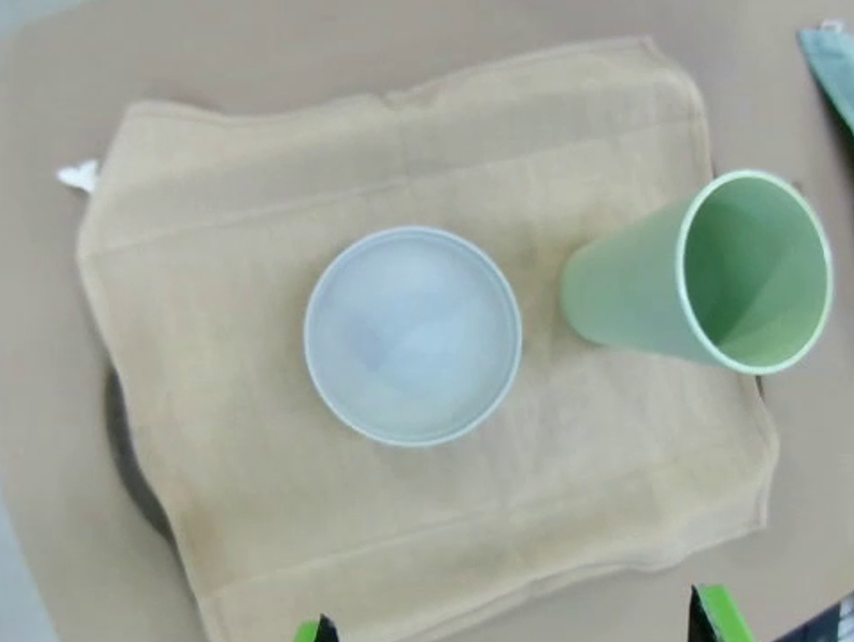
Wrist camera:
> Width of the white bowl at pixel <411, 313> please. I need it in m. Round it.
0.12 m.
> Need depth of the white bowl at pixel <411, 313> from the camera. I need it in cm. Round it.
37 cm.
